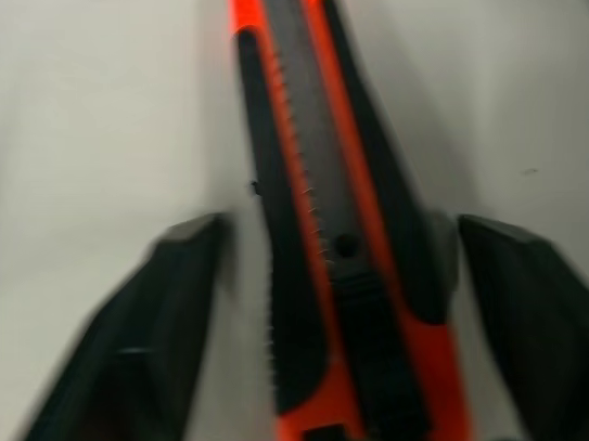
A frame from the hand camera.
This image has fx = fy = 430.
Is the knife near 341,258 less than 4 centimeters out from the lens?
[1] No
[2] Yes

1

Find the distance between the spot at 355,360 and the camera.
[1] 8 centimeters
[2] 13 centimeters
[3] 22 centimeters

1

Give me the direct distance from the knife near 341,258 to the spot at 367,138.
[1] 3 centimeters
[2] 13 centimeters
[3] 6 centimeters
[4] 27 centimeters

1

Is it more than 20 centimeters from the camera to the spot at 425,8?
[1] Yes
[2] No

2

